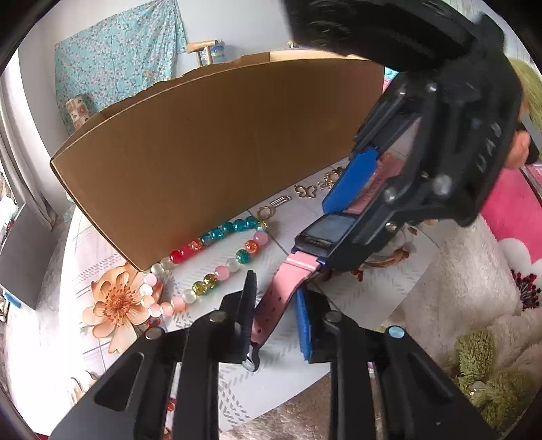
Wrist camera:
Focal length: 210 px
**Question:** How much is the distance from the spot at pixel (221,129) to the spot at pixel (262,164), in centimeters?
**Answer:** 5

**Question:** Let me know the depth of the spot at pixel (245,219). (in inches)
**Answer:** 7

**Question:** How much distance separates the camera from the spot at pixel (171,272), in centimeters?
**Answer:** 15

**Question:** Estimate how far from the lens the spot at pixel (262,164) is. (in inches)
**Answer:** 6

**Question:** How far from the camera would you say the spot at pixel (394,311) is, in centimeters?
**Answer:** 11

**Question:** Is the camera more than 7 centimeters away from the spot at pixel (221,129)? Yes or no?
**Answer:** yes

